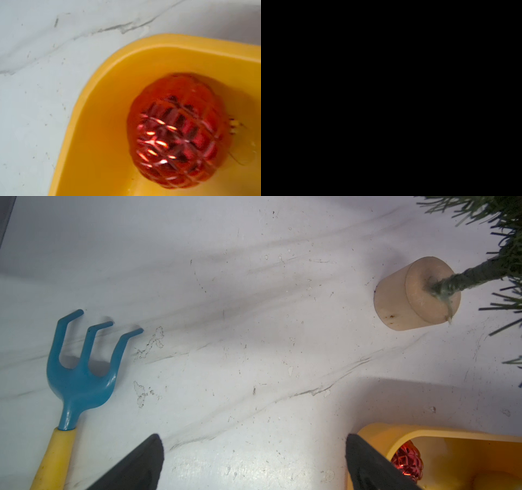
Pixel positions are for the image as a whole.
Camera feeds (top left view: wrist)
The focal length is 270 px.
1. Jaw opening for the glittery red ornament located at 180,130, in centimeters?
Just about 5.5cm.
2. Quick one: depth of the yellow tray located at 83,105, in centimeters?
Maybe 13.5cm.
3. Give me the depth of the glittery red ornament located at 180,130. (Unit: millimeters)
Looks like 133mm.
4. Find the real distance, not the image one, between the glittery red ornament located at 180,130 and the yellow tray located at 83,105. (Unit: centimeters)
Just about 5.0cm.
